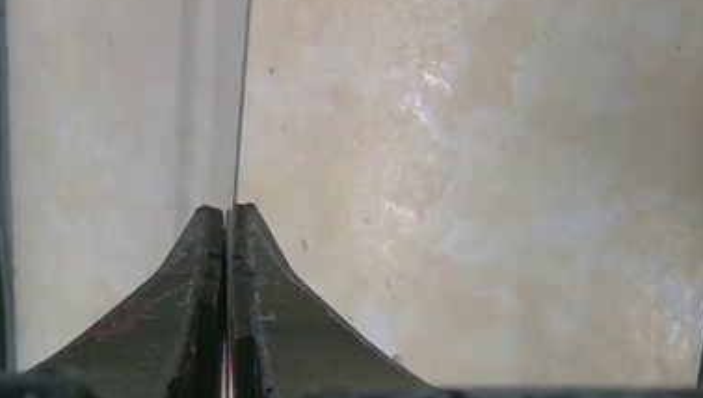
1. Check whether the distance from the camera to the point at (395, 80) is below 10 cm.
Nope.
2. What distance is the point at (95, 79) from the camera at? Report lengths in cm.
Approximately 31 cm.
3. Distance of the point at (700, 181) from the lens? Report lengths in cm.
Approximately 18 cm.
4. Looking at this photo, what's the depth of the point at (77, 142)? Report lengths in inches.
Approximately 13 in.
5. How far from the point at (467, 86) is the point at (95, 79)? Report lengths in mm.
Approximately 165 mm.
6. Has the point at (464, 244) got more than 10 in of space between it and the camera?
Nope.
